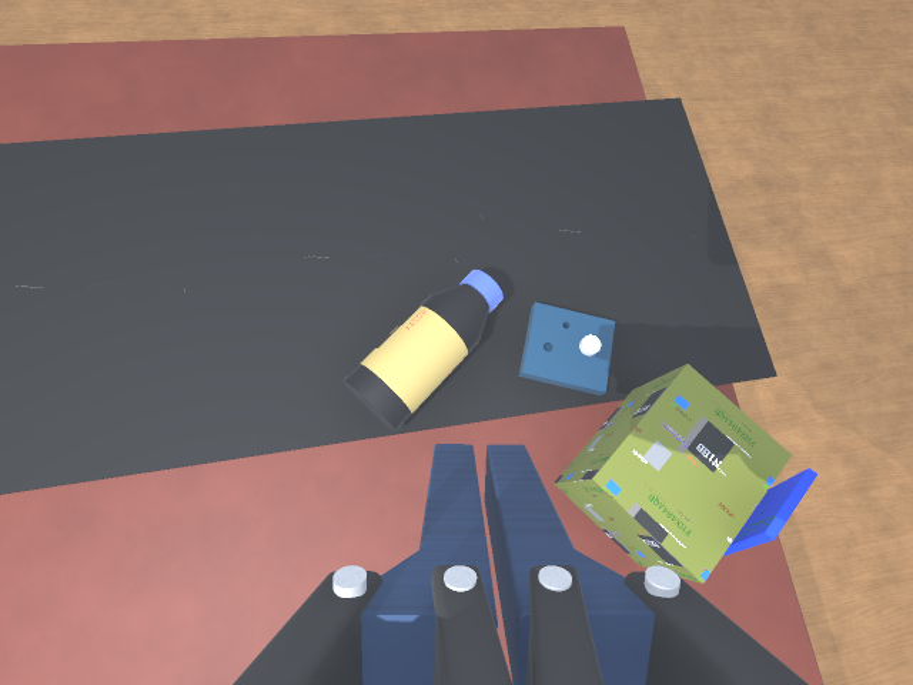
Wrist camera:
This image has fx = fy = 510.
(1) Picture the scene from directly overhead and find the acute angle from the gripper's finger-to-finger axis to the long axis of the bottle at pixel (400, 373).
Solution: roughly 48°
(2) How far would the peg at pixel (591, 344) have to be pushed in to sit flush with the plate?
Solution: roughly 0.006 m
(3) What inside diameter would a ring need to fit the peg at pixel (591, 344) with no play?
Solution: roughly 0.014 m
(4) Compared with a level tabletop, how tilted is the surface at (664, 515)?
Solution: roughly 0°
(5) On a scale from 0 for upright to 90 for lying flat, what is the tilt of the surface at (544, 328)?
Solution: roughly 90°
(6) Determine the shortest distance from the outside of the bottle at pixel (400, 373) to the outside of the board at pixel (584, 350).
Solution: roughly 0.027 m
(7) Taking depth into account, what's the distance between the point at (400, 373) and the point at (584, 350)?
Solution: roughly 0.135 m
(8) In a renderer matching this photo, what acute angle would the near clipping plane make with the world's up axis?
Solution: roughly 72°
